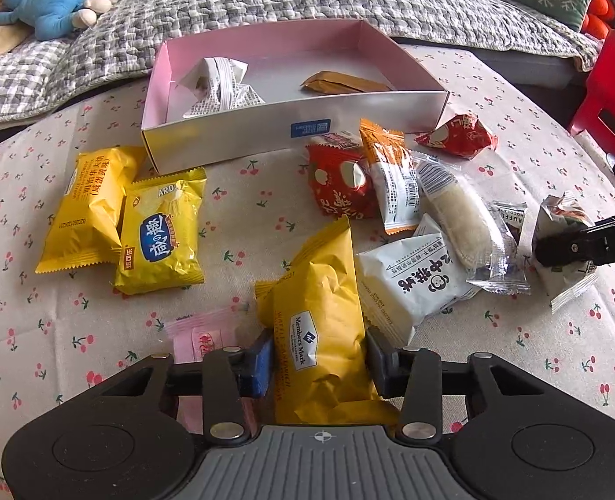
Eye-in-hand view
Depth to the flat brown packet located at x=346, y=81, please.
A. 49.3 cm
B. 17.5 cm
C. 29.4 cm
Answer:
C
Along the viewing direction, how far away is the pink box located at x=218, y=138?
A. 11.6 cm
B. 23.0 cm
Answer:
B
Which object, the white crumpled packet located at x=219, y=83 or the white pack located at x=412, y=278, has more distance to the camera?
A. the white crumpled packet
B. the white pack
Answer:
A
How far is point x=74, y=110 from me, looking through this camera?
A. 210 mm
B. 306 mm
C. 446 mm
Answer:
B
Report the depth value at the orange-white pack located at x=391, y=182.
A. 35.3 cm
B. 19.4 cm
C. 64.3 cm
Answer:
B
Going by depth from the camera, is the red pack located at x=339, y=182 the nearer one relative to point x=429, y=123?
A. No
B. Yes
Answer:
B
